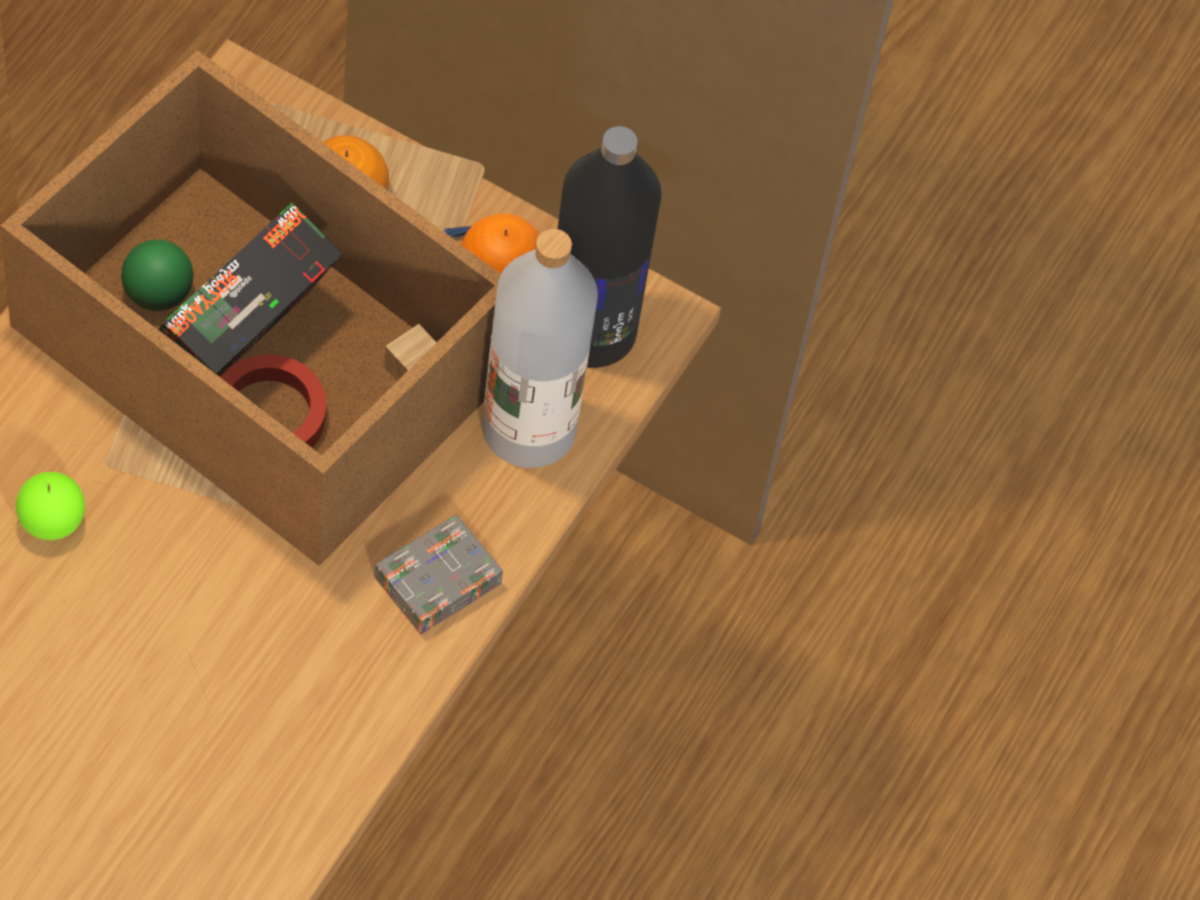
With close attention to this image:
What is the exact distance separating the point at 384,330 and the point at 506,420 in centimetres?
18.6

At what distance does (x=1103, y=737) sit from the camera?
432.3 centimetres

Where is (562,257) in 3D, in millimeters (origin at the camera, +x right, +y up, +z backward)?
(-32, 164, -3208)

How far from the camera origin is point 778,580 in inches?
172.81

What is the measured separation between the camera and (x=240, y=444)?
3.32 m

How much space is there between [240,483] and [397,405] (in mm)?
183

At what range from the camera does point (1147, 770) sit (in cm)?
430.7

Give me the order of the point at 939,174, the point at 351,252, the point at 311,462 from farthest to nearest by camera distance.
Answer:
the point at 939,174 → the point at 351,252 → the point at 311,462

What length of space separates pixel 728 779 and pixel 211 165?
1072 millimetres

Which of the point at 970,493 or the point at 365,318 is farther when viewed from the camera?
the point at 970,493

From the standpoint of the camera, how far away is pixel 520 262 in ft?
10.69

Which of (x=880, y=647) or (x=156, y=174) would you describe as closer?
(x=156, y=174)

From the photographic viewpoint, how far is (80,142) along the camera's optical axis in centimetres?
461.2

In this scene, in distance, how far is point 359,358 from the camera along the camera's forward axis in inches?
137.78

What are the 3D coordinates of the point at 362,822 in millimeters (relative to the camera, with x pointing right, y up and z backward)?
(-207, -324, -3271)

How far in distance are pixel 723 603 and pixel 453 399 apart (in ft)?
3.34

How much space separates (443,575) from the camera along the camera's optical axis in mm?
3367
